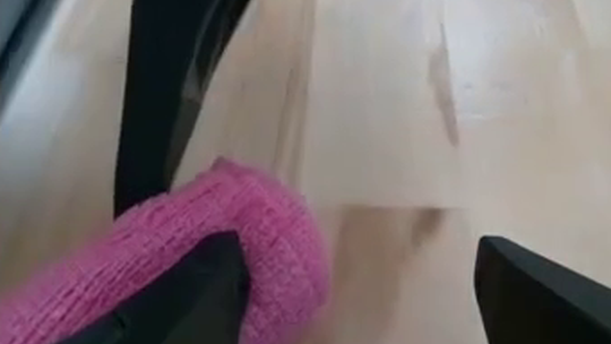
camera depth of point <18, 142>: 17 cm
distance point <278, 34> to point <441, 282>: 10 cm
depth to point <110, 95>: 18 cm
